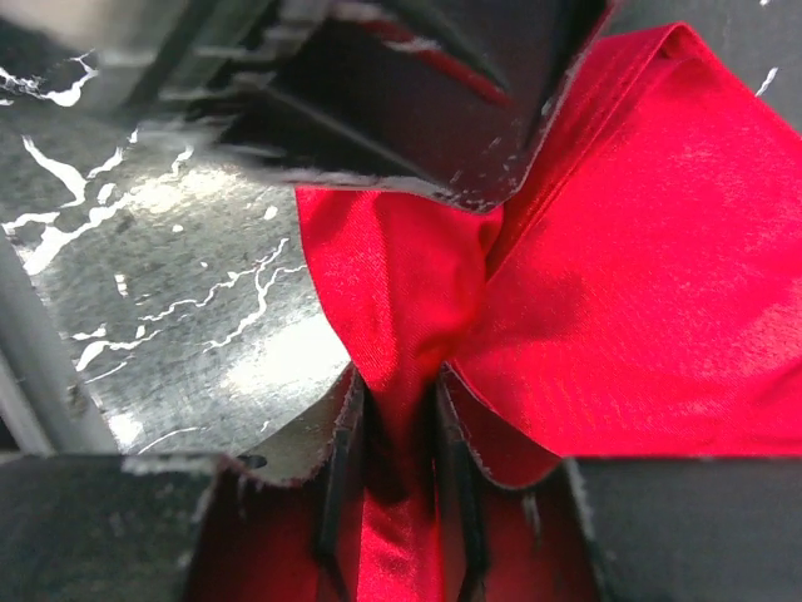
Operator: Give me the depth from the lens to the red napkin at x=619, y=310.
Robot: approximately 147mm
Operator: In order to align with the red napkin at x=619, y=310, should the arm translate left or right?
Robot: right
